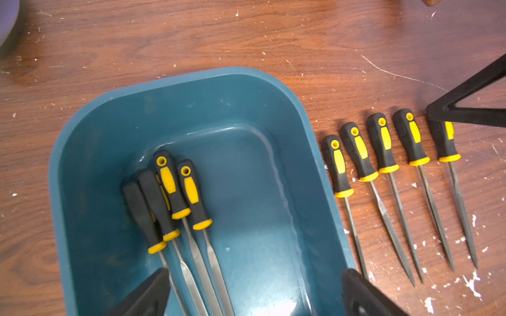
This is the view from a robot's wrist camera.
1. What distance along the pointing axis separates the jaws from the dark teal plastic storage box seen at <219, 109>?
11.0 centimeters
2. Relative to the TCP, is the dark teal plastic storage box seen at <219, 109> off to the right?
no
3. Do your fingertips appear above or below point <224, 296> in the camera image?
above
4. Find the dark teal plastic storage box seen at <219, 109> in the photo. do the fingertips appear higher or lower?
lower
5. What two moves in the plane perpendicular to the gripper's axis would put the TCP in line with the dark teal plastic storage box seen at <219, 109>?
left 3.2 centimeters, up 6.1 centimeters
